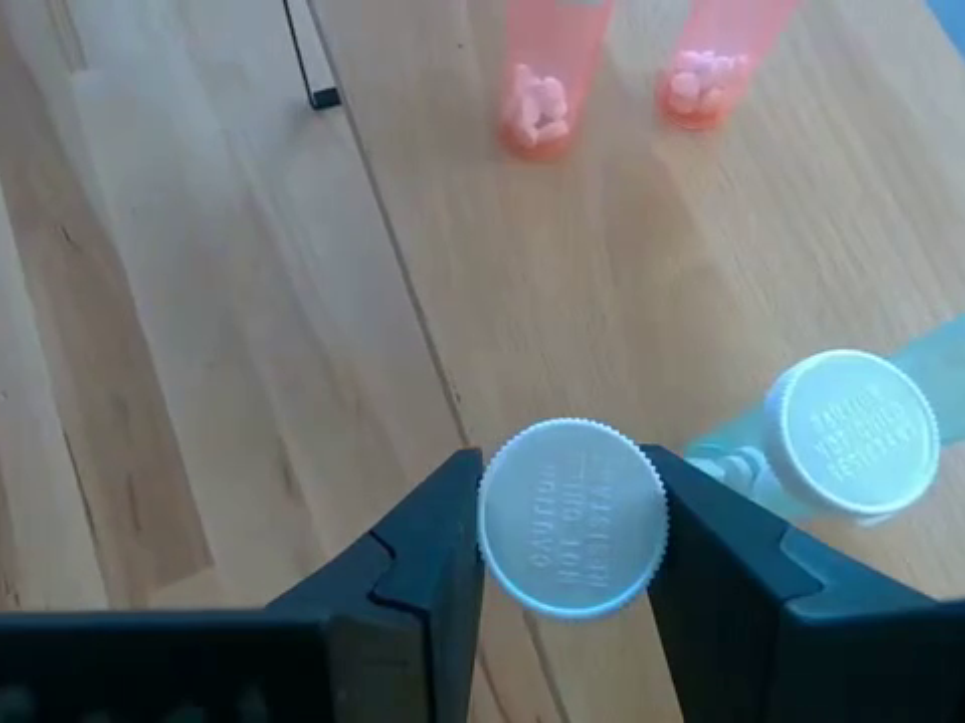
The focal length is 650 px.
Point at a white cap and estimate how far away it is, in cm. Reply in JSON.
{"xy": [573, 515], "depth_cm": 8.9}
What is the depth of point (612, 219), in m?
0.179
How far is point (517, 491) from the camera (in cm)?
9.0
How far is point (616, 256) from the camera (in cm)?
17.6
